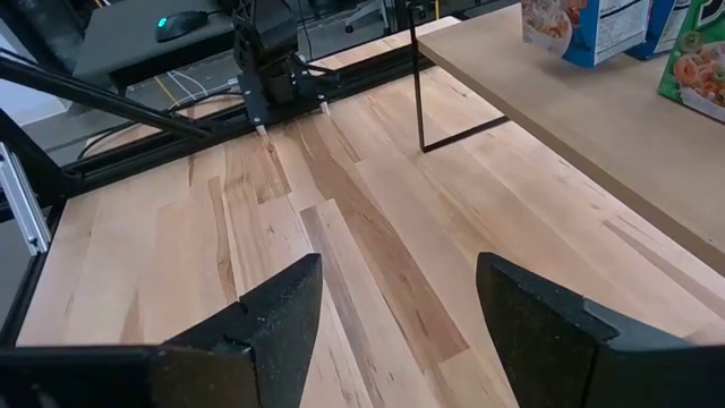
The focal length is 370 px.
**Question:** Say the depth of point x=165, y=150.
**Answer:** 57.9 cm

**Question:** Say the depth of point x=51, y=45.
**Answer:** 291.3 cm

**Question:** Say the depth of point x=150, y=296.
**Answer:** 39.3 cm

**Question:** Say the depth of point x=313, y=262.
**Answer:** 9.8 cm

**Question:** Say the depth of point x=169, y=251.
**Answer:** 43.8 cm

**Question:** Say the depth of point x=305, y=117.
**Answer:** 61.1 cm

